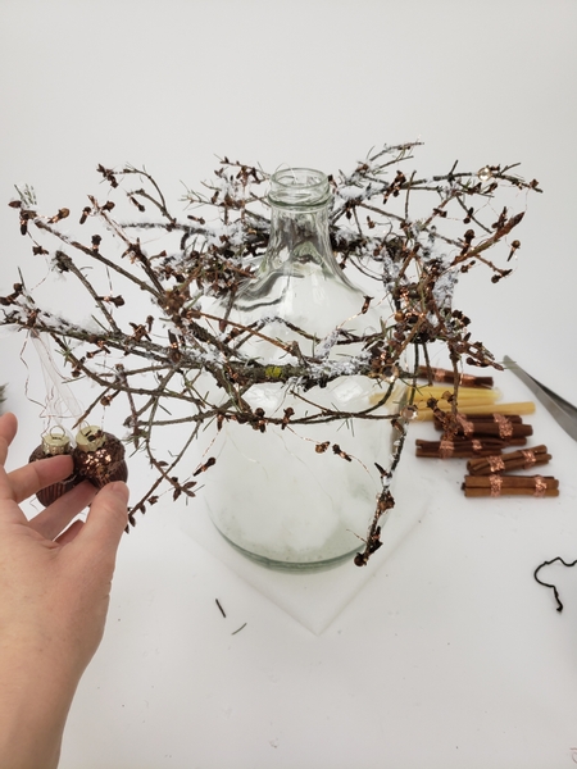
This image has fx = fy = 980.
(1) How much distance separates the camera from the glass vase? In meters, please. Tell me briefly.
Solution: The glass vase is at a depth of 0.678 m.
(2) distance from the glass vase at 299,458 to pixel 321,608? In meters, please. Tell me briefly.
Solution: The distance from the glass vase at 299,458 to pixel 321,608 is 0.123 m.
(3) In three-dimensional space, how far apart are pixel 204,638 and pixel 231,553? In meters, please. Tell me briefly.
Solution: The vector from pixel 204,638 to pixel 231,553 has a length of 0.076 m.
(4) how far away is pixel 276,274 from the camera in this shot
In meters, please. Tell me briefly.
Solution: Pixel 276,274 appears at a camera distance of 0.679 m.
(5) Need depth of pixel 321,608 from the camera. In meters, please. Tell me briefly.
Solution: Along the camera's viewing axis, pixel 321,608 is 0.721 m out.
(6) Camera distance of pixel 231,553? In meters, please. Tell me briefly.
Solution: Pixel 231,553 sits 0.762 m from the camera.
